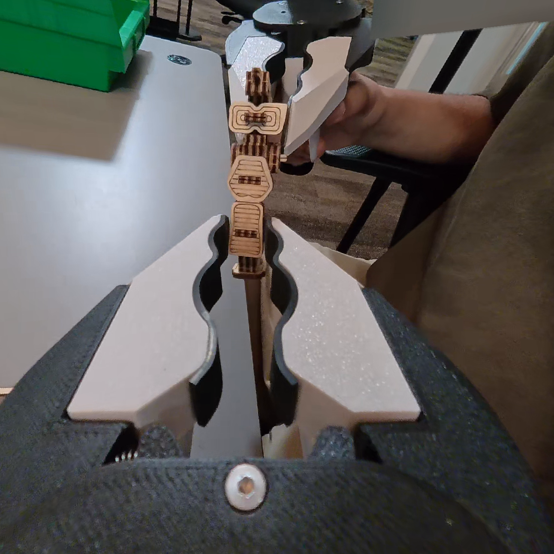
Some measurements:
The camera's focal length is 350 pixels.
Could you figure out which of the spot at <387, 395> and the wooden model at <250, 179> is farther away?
The wooden model at <250, 179>.

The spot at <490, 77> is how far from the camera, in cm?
253.0 centimeters.

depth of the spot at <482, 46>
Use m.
2.427 meters.

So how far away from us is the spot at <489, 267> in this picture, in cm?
23.4 centimeters.

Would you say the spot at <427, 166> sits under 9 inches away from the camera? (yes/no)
No.

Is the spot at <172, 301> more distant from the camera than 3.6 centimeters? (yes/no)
Yes.

